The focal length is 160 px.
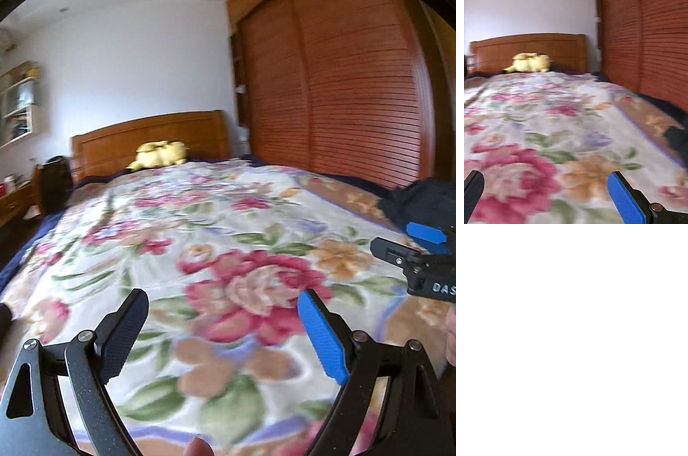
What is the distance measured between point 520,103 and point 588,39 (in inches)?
57.23

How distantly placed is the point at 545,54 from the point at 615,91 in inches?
46.03

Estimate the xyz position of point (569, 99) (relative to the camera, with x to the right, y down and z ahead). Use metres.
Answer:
(-0.037, -0.068, 0.936)

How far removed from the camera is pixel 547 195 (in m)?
0.285

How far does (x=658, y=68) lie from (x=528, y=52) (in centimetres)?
138.7

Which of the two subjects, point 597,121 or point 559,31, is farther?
point 559,31

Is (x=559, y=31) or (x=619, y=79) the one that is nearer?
(x=619, y=79)

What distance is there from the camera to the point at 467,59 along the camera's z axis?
5.158 ft

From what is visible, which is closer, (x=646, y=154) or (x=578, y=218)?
(x=578, y=218)

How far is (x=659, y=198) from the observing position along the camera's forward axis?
0.284 metres

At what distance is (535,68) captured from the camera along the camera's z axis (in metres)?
1.553

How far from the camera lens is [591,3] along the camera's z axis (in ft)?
5.787

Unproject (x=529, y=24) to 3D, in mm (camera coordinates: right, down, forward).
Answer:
(-503, -1051, 1708)

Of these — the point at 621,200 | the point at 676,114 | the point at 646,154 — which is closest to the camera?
the point at 621,200

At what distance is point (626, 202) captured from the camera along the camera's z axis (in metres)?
0.084

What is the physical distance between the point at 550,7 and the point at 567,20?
25.8 cm

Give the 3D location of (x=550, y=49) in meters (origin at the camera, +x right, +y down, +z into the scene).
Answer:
(-0.269, -0.715, 1.762)

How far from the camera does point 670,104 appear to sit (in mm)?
700

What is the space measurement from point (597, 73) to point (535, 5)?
3.633 feet

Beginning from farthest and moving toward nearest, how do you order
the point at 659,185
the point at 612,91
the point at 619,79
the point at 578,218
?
the point at 619,79, the point at 612,91, the point at 659,185, the point at 578,218

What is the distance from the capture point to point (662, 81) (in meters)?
0.797

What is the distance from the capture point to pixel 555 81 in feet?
4.669

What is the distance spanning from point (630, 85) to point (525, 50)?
1206 millimetres
